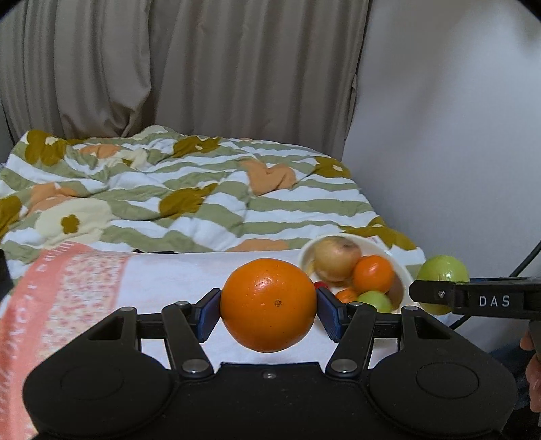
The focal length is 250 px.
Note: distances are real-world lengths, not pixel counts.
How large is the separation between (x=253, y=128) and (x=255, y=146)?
230mm

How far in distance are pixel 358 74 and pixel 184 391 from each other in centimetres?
152.0

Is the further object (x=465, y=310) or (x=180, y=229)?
(x=180, y=229)

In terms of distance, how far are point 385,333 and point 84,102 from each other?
1502 mm

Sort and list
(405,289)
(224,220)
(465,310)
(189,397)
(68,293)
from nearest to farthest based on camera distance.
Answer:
(189,397)
(465,310)
(68,293)
(405,289)
(224,220)

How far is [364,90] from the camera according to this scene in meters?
1.11

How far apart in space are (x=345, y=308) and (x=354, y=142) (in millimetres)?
1358

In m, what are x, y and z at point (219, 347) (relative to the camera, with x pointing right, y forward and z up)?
(-0.060, 0.281, -0.134)

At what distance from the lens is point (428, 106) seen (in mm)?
736

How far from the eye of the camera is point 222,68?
1.10 m

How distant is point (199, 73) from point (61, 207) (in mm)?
970

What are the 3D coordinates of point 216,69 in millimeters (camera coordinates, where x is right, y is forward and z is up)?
(-281, 1104, 878)

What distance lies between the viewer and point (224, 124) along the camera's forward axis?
4.398 ft

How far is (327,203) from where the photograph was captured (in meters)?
0.90

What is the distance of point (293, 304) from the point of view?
0.416 feet

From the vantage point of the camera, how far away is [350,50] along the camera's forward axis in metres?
1.06

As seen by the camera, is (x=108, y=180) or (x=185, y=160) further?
(x=185, y=160)

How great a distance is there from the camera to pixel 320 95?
129.0 centimetres

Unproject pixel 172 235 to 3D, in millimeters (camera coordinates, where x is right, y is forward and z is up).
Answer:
(-244, 607, 3)

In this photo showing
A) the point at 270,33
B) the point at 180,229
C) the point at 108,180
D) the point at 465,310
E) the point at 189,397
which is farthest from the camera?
the point at 270,33

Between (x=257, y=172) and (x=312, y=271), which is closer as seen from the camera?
(x=312, y=271)

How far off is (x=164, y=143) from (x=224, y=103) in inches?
17.45

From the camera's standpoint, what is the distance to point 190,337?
0.256 ft
